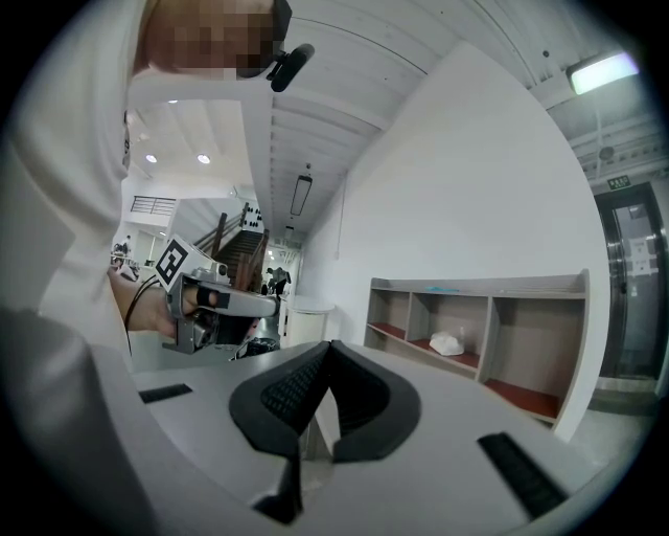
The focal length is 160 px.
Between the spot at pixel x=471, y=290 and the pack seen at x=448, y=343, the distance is 203mm.
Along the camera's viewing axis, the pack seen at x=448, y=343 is 421mm out.
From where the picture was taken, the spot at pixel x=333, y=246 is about 2185mm away.
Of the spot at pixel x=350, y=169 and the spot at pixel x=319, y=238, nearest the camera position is the spot at pixel x=350, y=169.
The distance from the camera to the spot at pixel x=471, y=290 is 448mm.
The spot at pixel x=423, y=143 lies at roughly 766mm from the camera.
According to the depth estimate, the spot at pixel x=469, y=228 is 504mm from the camera.
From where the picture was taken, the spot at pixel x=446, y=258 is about 597mm away.
